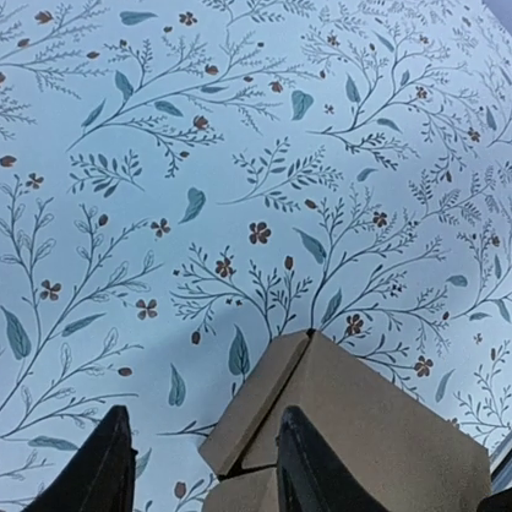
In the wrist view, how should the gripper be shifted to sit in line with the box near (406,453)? Right: 0.111 m and down: 0.113 m
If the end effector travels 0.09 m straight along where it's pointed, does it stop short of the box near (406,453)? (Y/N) N
